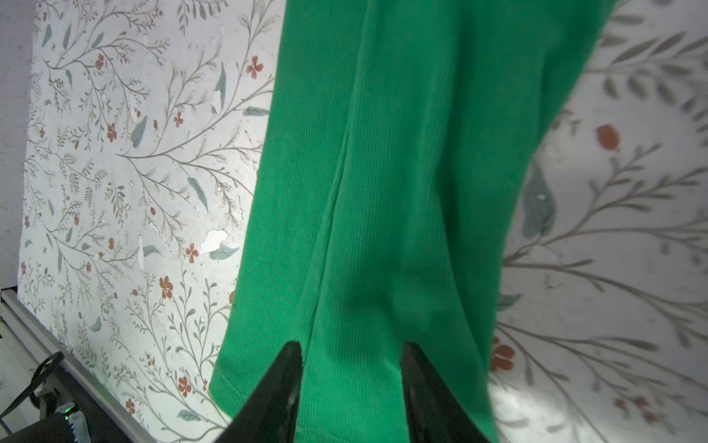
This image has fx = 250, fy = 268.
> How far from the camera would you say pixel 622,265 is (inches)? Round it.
4 in
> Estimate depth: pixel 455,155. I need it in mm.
111 mm
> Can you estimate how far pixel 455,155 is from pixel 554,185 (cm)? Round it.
4 cm
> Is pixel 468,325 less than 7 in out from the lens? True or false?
true
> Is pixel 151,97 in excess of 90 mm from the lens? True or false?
true
